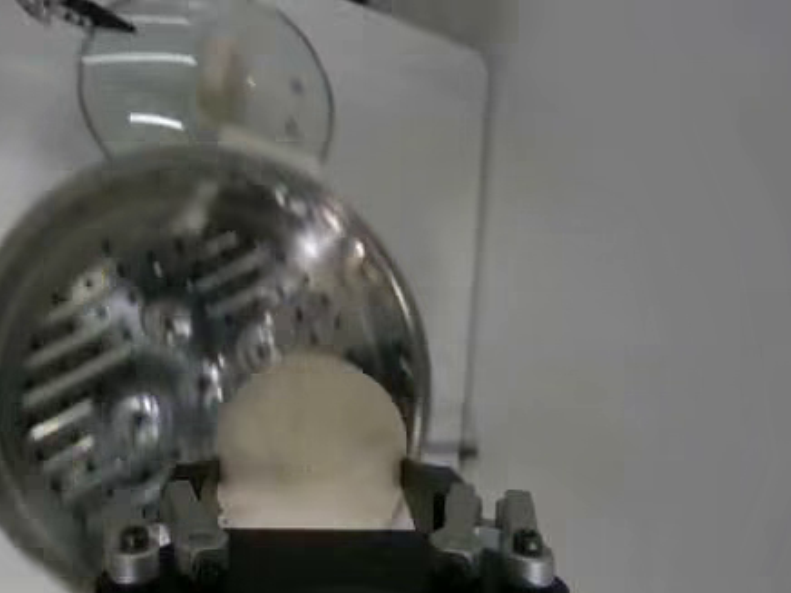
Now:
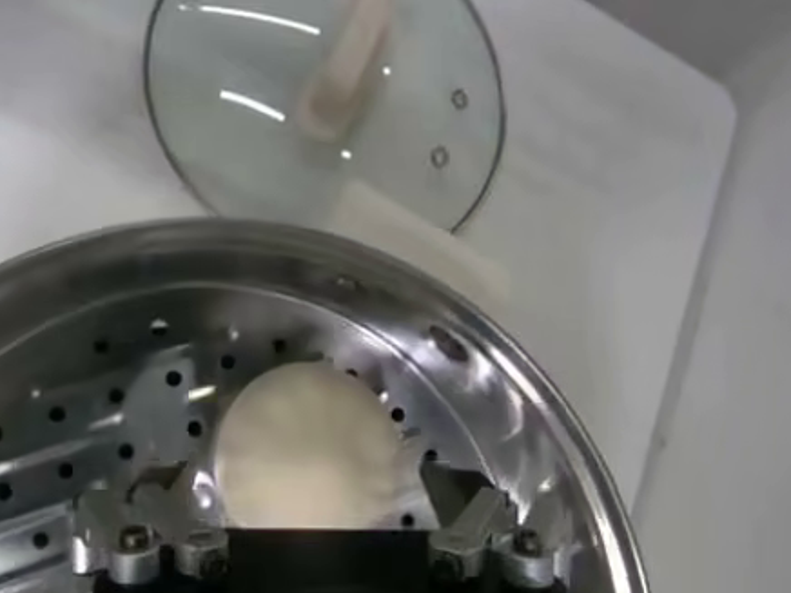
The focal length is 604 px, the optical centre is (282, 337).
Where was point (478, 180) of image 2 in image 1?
[320, 138]
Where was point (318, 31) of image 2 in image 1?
[194, 61]
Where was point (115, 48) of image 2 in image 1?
[55, 93]
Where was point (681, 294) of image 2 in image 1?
[474, 190]
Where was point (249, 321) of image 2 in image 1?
[187, 218]
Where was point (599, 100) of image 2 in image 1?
[393, 73]
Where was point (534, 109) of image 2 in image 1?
[349, 86]
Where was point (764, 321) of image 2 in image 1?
[518, 191]
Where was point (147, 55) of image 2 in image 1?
[79, 94]
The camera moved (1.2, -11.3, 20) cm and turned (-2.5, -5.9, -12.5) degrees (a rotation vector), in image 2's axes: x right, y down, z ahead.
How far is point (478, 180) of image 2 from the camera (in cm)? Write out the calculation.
Match in image 1: (320, 138)
Lens distortion: small
With the camera's turn undone = (320, 138) rotated by (2.5, 5.9, 12.5) degrees = (430, 125)
Parallax in y = 125 − 180 = -55 px
Pixels from centre = 125 − 337 = -212 px
Depth = (focal length × move down − pixels from centre × move ahead) ÷ parallax = (604 × (-11.3) − (-212) × 20) ÷ (-55) = (-6825.2 − (-4240)) ÷ (-55) = -2585.2 ÷ (-55) = 47.0 cm
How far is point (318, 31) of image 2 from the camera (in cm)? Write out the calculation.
Match in image 1: (194, 61)
Lens distortion: small
With the camera's turn undone = (194, 61) rotated by (2.5, 5.9, 12.5) degrees = (321, 24)
Parallax in y = 24 − 31 = -7 px, too small to triangulate
Depth by eye ≈ 46.7 cm
